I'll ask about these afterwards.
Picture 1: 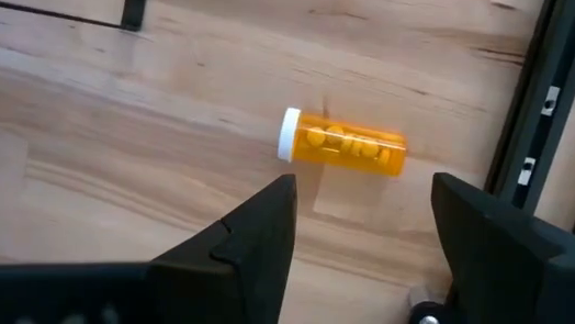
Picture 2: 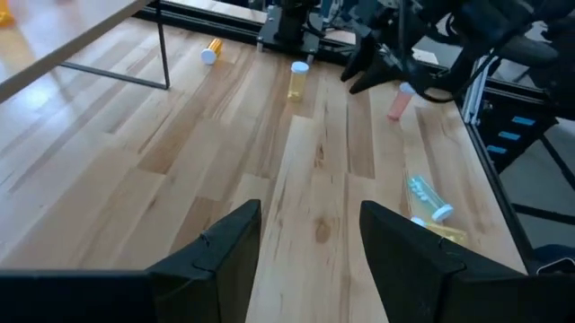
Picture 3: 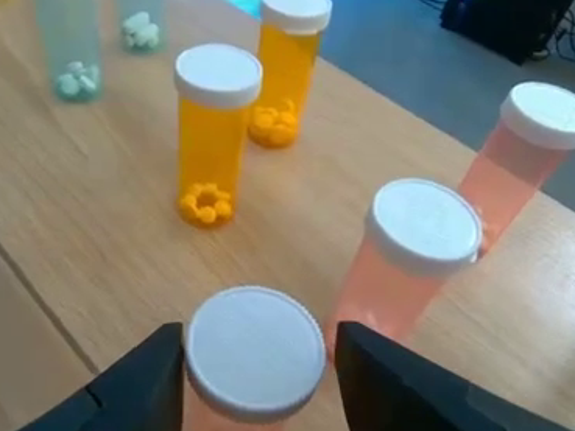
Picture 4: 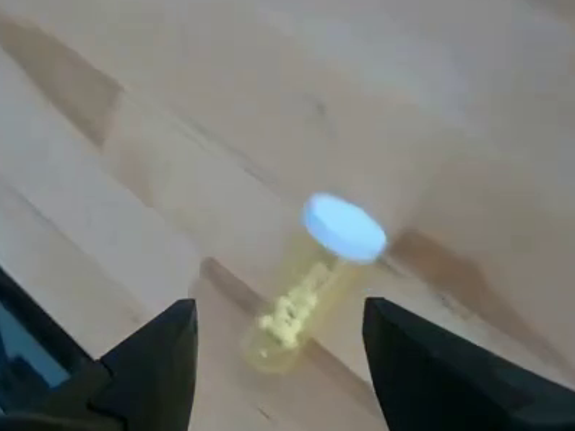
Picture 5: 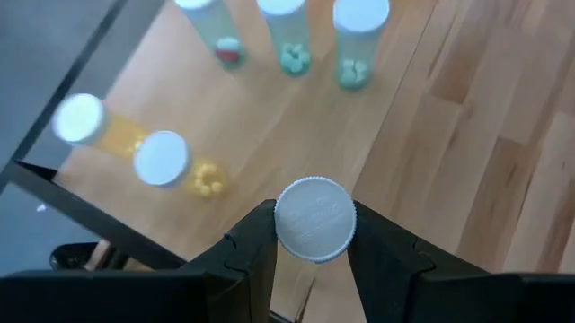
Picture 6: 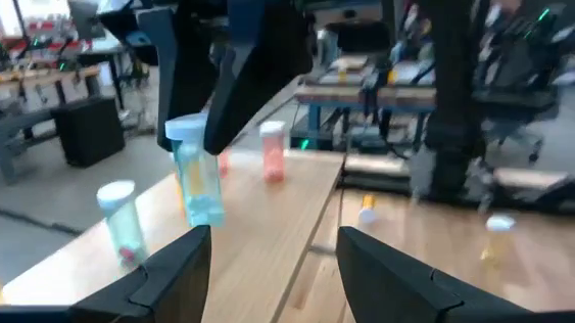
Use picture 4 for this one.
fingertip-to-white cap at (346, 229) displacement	2.2 cm to the right, 0.4 cm up, 4.8 cm forward
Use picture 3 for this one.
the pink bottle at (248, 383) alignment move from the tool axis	0.5 cm to the left, 0.2 cm down
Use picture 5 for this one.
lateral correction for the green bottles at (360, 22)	right
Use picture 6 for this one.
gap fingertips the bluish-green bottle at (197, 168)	7.7 cm
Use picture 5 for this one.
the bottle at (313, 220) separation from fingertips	1.8 cm
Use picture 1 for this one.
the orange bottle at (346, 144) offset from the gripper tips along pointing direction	7.5 cm
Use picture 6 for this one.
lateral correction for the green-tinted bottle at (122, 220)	10.6 cm to the left
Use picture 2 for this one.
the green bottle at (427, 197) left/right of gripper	right
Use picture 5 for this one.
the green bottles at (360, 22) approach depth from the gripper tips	5.7 cm
